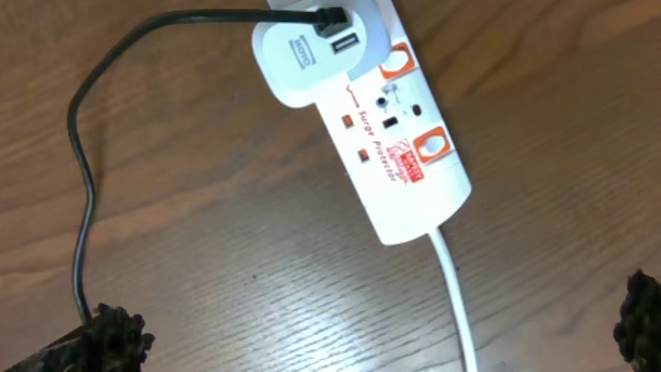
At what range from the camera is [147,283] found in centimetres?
33.7

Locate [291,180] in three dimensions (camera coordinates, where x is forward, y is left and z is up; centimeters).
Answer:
(31.8, 2.5, 0.4)

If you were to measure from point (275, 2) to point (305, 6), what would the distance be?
0.036m

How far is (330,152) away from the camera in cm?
31.3

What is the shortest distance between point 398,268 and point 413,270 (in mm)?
10

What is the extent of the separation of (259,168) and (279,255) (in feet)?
0.196

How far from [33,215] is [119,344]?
28.3 centimetres

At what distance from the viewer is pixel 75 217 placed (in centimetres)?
33.0

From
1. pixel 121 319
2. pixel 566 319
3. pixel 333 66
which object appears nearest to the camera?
pixel 121 319

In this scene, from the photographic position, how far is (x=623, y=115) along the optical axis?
0.300 metres

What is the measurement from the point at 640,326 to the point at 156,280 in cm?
31.1

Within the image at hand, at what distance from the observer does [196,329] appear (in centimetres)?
34.3

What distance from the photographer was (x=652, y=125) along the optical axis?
11.85 inches

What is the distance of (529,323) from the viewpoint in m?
0.332

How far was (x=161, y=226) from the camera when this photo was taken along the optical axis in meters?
0.329

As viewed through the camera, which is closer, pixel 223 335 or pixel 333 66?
pixel 333 66

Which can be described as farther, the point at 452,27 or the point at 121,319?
the point at 452,27

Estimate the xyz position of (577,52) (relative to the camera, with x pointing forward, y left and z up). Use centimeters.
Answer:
(29.4, -15.8, 8.5)

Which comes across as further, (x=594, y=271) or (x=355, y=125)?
(x=594, y=271)

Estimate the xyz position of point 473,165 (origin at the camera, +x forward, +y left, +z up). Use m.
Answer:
(0.311, -0.094, 0.013)

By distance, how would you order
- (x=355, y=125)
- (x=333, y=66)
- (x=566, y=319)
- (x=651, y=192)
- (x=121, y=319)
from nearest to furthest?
(x=121, y=319), (x=333, y=66), (x=355, y=125), (x=651, y=192), (x=566, y=319)

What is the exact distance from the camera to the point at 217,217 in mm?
326

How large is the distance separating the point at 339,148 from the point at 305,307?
118 mm
